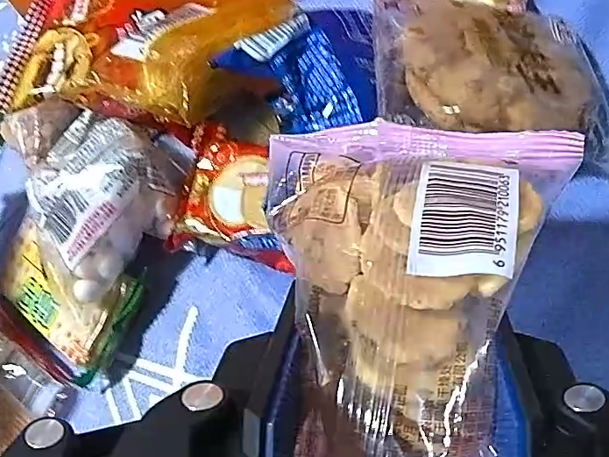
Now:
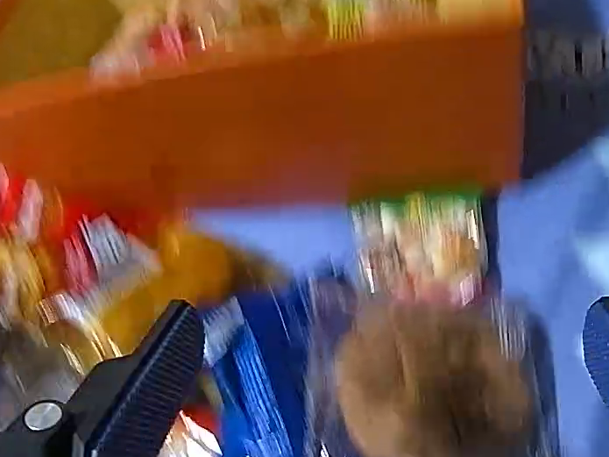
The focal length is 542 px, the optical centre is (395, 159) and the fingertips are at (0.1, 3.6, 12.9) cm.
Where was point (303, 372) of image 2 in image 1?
[369, 60]
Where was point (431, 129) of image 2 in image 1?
out of view
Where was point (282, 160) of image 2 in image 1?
out of view
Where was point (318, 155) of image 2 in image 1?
out of view
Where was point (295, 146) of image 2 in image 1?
out of view
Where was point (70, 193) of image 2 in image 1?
out of view
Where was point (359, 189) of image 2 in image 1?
out of view
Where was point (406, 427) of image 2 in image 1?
[476, 73]
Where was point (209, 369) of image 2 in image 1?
[271, 76]
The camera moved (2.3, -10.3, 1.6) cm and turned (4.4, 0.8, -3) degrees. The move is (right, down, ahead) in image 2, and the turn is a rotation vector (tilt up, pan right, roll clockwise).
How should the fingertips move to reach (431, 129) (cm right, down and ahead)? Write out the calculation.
In image 1: out of view, so can't triangulate
Estimated depth: about 23.3 cm
Right of the camera = (x - centre x) * depth / focal length = (431 - 395) * 23.3 / 542 = 1.5 cm
Down from the camera = (y - centre y) * depth / focal length = (129 - 159) * 23.3 / 542 = -1.3 cm
Offset = (right, down, depth) - fingertips = (1.5, -1.3, 23.3) - (0.1, 3.6, 12.9) = (1.4, -4.9, 10.4) cm
Between the fingers? no
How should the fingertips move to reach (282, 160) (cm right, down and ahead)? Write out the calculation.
In image 1: out of view, so can't triangulate
Estimated depth: about 24.9 cm
Right of the camera = (x - centre x) * depth / focal length = (282 - 395) * 24.9 / 542 = -5.2 cm
Down from the camera = (y - centre y) * depth / focal length = (160 - 159) * 24.9 / 542 = 0.0 cm
Offset = (right, down, depth) - fingertips = (-5.2, 0.0, 24.9) - (0.1, 3.6, 12.9) = (-5.3, -3.6, 12.0) cm
Between the fingers? no
